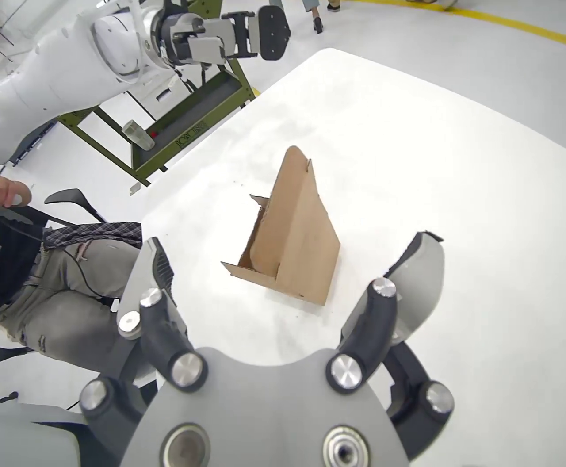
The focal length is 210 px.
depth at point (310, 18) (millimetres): 1916
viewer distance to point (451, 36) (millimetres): 1145
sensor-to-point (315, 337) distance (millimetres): 240
